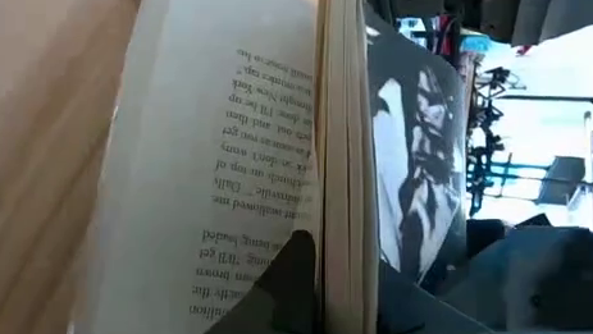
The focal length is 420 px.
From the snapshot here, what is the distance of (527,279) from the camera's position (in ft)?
0.497

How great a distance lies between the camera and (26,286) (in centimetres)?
10.1

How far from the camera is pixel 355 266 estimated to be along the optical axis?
72mm

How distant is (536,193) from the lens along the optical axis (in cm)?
333.5

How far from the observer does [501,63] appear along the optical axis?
11.578 feet

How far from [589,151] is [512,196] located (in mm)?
679

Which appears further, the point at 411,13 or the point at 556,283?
the point at 411,13

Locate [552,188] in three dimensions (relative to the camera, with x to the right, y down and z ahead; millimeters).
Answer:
(2037, 174, 3313)

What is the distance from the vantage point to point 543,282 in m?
0.152

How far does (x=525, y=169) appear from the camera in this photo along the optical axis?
11.153 ft

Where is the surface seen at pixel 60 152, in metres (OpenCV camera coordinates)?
(-0.062, -0.004, 0.107)

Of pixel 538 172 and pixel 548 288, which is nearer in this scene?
pixel 548 288

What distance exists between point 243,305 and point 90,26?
0.295ft

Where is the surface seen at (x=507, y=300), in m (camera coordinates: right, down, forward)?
(0.076, 0.048, 0.148)

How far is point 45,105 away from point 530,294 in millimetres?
167

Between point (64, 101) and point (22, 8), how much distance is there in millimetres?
23

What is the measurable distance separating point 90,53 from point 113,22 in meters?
0.013

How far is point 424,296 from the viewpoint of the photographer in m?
0.070

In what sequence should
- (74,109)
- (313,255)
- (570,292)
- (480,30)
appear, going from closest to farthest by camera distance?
1. (313,255)
2. (74,109)
3. (570,292)
4. (480,30)

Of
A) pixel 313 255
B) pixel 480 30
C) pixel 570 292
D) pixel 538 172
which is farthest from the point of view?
pixel 538 172

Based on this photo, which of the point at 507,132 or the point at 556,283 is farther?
the point at 507,132

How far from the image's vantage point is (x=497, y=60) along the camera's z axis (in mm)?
3529

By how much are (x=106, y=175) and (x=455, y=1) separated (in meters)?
0.355
